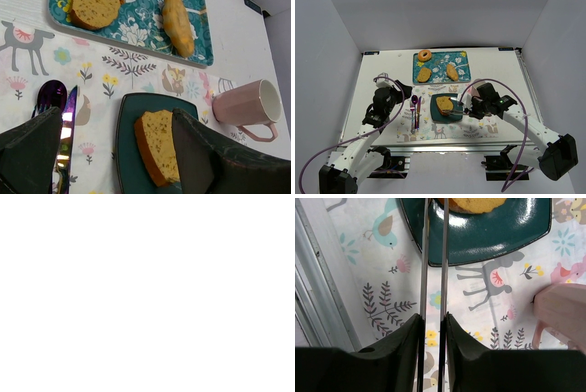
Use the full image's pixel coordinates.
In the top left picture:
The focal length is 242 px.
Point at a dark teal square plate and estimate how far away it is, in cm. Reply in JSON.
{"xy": [132, 182], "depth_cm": 34.4}
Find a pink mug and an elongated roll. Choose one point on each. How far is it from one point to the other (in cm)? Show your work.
Pink mug: pixel (246, 103), depth: about 44.8 cm
Elongated roll: pixel (177, 23), depth: about 46.1 cm
Difference in the image plane: about 19.8 cm
Depth difference = 46.1 - 44.8 = 1.3 cm
Distance = sqrt(difference in the image plane^2 + depth difference^2) = sqrt(19.8^2 + 1.3^2) = 19.8 cm
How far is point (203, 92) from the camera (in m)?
0.516
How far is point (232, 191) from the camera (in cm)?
6.5
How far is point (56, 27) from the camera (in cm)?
35.9
